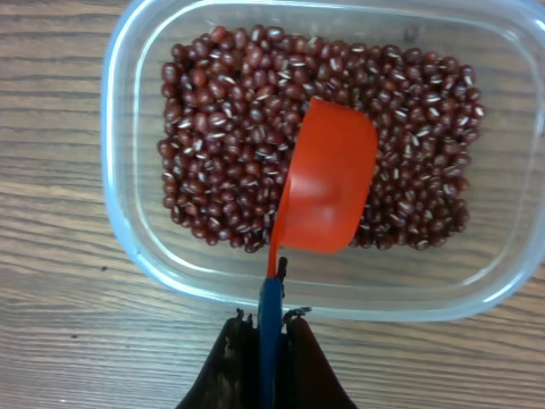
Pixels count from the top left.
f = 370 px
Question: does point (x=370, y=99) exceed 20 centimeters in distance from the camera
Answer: no

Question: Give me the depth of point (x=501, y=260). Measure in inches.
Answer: 8.0 inches.

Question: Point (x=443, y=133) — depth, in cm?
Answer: Point (x=443, y=133) sits about 16.2 centimeters away.

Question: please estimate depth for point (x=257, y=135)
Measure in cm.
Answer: Its depth is about 15.4 centimeters.

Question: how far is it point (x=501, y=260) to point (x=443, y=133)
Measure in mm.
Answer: Roughly 92 millimeters.

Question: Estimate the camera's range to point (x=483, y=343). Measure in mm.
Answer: The depth is 216 millimeters.

